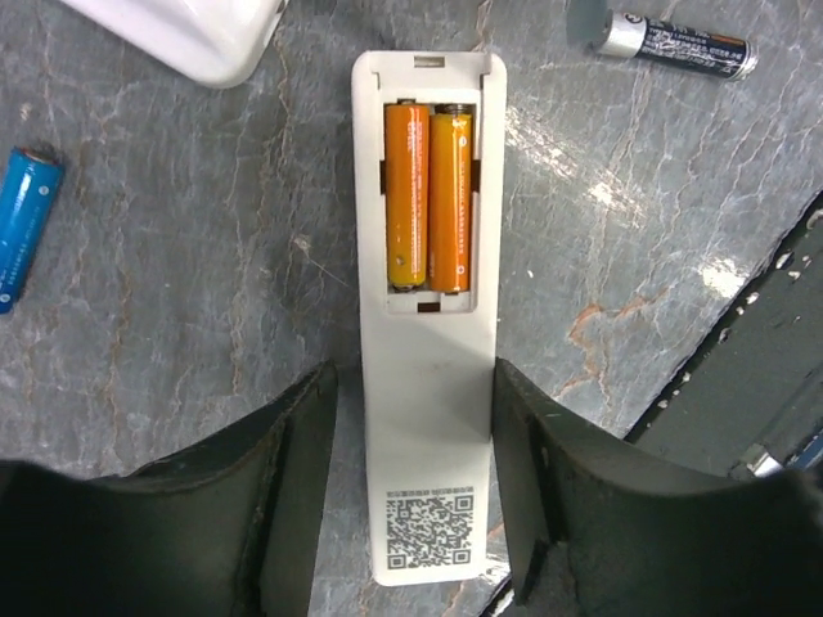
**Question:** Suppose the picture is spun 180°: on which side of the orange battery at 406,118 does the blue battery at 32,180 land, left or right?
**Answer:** right

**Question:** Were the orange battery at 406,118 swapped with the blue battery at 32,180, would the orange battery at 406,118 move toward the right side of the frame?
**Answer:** no

